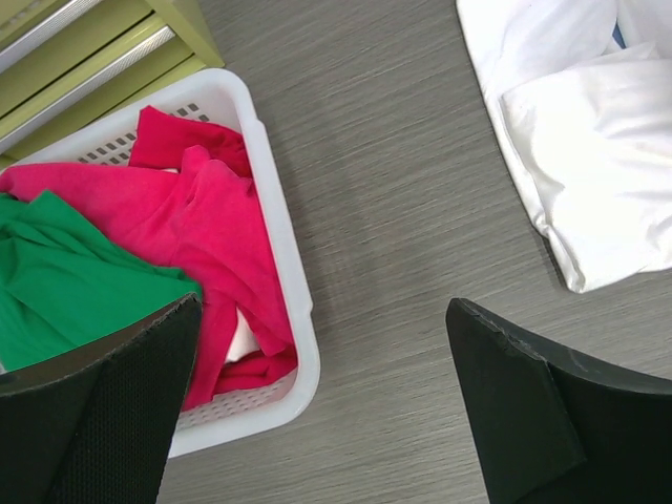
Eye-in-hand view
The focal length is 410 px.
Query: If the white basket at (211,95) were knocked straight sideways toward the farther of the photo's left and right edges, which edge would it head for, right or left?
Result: right
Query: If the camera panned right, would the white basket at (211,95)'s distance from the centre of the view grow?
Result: yes
